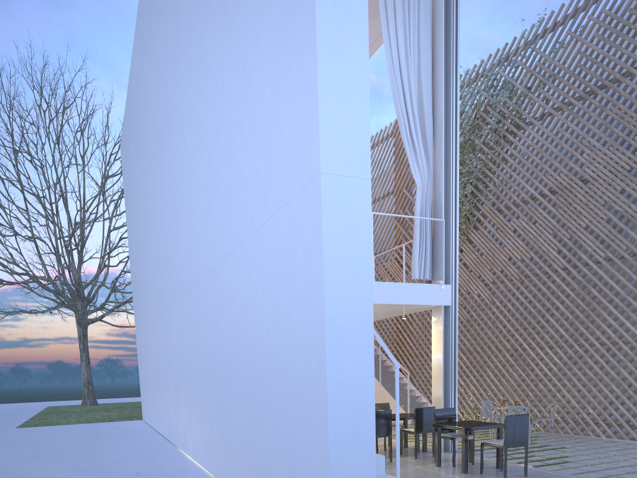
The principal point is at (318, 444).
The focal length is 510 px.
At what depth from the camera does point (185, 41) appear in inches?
130

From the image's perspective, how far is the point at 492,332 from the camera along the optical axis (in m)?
6.06

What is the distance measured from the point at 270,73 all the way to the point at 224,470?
2166 millimetres

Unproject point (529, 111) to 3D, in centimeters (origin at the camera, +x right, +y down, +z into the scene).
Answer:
(221, -349, 537)

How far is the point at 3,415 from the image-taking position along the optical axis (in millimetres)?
11183

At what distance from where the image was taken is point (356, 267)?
1781 mm

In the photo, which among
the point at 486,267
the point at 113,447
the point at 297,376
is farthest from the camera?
the point at 486,267

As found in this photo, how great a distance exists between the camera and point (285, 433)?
7.29 feet

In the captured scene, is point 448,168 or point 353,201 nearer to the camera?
point 353,201

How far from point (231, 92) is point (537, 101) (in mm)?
4183

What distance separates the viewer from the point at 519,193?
18.3 feet

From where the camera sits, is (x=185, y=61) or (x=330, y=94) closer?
(x=330, y=94)

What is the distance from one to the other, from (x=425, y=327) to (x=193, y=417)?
13.1ft

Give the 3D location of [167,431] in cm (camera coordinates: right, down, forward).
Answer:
(-173, -15, 588)

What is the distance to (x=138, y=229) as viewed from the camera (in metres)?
6.81

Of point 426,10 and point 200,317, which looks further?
point 426,10

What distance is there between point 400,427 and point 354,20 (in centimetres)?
322

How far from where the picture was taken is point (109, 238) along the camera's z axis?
14370 mm

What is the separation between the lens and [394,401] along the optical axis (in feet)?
22.4

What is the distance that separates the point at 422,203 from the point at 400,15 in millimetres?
1323

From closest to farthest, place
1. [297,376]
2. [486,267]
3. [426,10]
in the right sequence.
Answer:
[297,376] → [426,10] → [486,267]

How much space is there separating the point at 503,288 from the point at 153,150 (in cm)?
393

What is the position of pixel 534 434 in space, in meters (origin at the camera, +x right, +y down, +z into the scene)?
(2.24, -0.11, 5.30)
